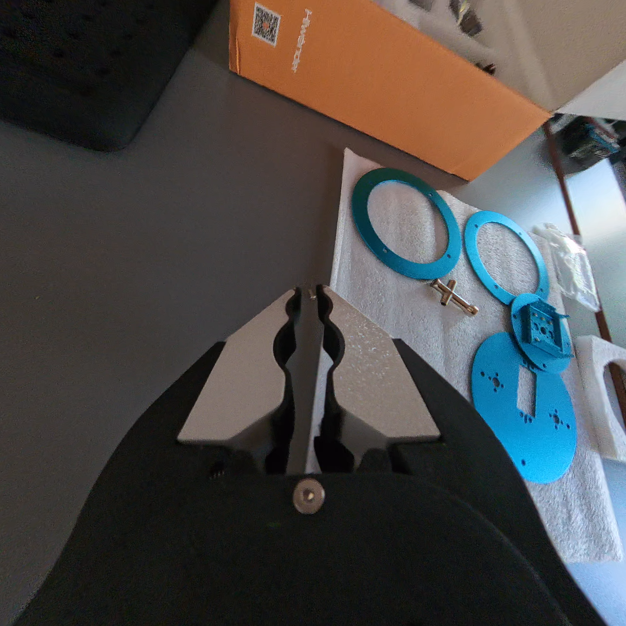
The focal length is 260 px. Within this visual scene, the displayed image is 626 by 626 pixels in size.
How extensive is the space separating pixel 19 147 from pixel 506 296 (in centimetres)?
39.2

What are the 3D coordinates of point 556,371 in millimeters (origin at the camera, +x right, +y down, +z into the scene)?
(229, 55, 247)

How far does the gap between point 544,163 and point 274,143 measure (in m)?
0.43

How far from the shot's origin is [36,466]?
0.12 m

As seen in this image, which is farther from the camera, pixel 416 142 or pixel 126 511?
pixel 416 142

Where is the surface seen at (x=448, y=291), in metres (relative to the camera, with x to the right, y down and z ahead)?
(0.117, -0.019, 0.228)

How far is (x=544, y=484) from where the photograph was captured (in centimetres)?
20.7

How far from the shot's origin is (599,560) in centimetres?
20.2

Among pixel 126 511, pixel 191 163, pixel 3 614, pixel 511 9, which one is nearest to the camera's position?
pixel 126 511

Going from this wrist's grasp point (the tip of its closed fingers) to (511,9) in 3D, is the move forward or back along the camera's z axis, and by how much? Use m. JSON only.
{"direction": "forward", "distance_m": 0.165}

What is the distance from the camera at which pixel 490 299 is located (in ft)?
0.84

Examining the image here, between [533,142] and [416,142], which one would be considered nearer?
[416,142]

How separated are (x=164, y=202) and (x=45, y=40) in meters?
0.12

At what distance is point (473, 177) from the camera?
30.6cm

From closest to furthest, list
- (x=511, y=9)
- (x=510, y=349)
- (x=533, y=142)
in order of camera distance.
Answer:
(x=510, y=349), (x=511, y=9), (x=533, y=142)

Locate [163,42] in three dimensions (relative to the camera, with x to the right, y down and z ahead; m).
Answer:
(-0.113, -0.204, 0.198)

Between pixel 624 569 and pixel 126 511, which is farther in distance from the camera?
pixel 624 569

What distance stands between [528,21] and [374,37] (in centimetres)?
26.0

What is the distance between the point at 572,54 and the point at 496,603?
1.394 ft

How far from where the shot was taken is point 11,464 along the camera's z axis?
0.12m

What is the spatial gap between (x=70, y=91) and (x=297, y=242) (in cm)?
16.3

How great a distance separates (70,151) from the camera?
16.8 centimetres

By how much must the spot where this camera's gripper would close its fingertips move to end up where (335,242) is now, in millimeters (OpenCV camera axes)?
(20, -43, 57)

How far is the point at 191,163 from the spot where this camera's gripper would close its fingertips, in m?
0.14

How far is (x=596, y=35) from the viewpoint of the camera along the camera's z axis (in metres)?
0.24

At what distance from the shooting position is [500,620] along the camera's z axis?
0.04 meters

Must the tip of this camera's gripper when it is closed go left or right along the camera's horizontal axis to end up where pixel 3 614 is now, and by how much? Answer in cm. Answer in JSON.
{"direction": "left", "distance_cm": 12.0}
